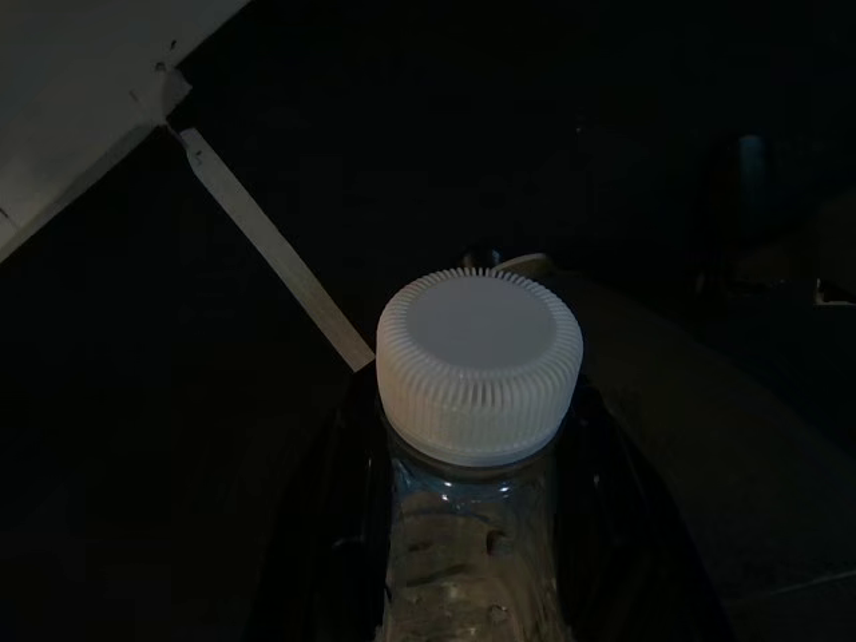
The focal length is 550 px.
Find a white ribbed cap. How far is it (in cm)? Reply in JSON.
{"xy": [479, 347], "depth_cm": 7.4}
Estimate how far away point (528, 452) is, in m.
0.074
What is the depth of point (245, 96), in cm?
56.6
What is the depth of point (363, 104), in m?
0.568
